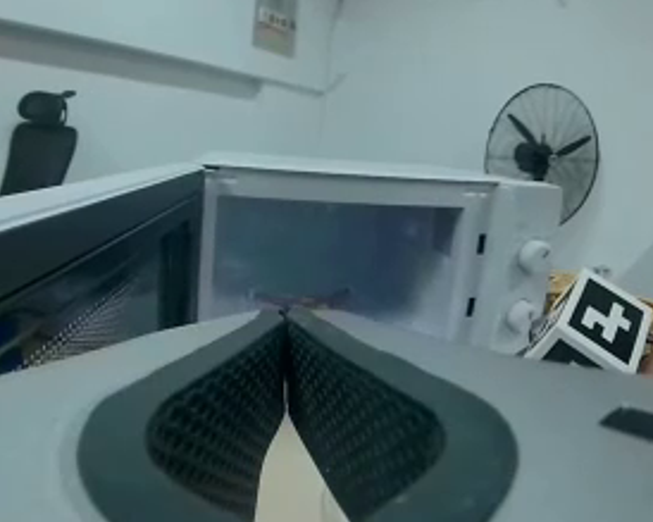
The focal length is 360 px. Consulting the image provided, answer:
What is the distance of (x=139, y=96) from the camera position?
166.6cm

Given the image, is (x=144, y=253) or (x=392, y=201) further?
(x=392, y=201)

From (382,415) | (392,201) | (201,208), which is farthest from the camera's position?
(392,201)

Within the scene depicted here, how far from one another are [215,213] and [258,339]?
0.839 ft

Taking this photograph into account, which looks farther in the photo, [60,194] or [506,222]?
[506,222]

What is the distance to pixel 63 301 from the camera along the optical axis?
0.127 m

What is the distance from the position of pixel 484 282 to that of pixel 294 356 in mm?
386

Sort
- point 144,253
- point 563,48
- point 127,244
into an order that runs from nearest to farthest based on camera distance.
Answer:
point 127,244 → point 144,253 → point 563,48

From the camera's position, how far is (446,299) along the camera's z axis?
1.528 feet

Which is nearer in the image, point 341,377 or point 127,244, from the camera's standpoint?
point 341,377

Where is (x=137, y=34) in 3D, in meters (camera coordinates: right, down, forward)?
(-0.987, -1.131, 1.445)

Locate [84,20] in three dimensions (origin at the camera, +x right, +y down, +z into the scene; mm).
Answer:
(-1163, -1084, 1210)

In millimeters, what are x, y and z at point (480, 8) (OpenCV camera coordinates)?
(1112, -1586, 1960)

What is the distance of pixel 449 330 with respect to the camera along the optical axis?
464 mm

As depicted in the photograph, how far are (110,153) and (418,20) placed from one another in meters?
2.289

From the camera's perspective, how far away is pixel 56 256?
0.111 metres

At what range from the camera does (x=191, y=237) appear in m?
0.306

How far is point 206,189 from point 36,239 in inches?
9.15

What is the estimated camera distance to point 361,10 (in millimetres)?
2445

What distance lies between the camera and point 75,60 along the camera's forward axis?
4.327ft

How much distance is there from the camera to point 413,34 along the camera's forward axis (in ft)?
7.454

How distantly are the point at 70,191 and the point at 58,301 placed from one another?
0.157 ft

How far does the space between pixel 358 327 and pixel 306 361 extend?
17mm
